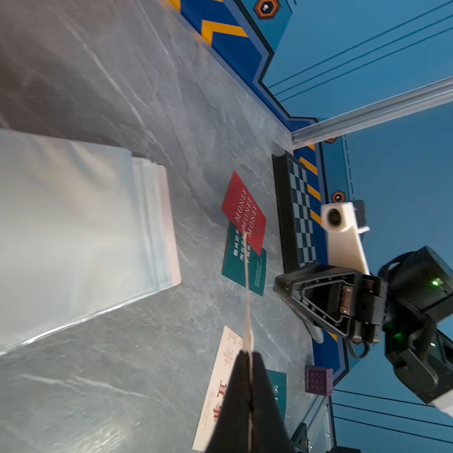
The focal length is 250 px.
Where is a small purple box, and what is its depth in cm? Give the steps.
Location: (319, 376)
Edge pixels: (305, 381), (333, 381)
Size in pixels = 333 − 305 = 28 px
Physical size ≈ 6.8 cm
Depth = focal length × physical size ÷ size in pixels = 250 × 6.8 ÷ 28 = 60.7 cm
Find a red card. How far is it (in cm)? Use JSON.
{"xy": [241, 210], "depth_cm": 47.8}
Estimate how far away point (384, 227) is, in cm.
73.2
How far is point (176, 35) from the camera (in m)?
0.387
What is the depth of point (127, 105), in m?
0.295
